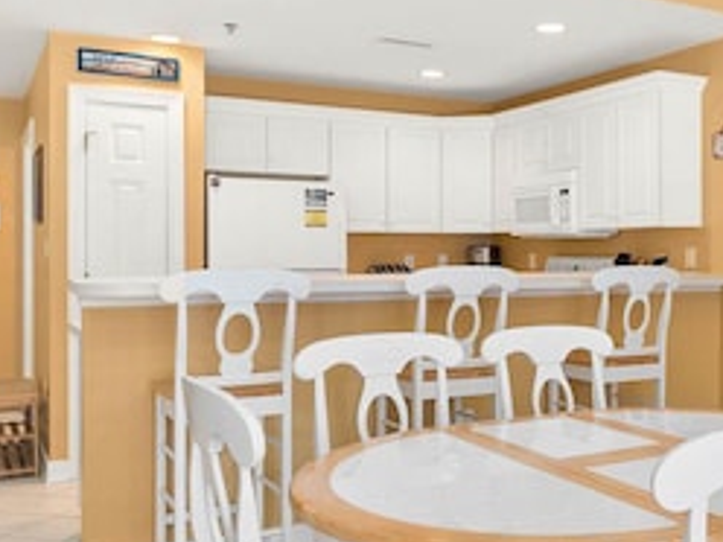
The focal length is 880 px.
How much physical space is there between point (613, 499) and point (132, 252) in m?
4.12

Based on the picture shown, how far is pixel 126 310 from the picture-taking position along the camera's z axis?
346 cm

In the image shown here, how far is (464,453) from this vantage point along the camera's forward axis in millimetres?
1977

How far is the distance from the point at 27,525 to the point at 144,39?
258 cm

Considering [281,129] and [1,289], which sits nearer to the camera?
[281,129]

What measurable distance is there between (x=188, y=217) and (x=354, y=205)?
4.11 feet

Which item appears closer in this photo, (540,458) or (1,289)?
(540,458)

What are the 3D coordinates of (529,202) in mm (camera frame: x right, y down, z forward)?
(1138, -458, 5754)

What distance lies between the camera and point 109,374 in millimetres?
3449

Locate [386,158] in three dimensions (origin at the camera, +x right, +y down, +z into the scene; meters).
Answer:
(0.21, -0.78, 6.23)

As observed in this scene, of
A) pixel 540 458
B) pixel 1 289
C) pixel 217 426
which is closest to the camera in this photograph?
pixel 217 426

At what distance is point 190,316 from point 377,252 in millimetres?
3258

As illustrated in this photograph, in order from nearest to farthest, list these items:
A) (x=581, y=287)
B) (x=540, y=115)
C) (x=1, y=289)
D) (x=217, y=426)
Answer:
(x=217, y=426) → (x=581, y=287) → (x=540, y=115) → (x=1, y=289)

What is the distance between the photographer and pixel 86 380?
343cm

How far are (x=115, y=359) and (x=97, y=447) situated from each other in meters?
0.32

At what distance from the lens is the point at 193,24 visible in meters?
4.82

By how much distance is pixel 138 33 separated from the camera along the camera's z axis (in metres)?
5.04

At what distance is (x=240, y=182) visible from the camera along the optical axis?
5.62 m

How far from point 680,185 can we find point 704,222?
9.8 inches

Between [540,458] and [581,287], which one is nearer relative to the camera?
[540,458]

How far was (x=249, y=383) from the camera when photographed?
10.6ft

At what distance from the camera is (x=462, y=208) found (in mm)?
6392

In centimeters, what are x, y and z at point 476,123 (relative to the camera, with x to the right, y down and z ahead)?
(86, -107, 633)
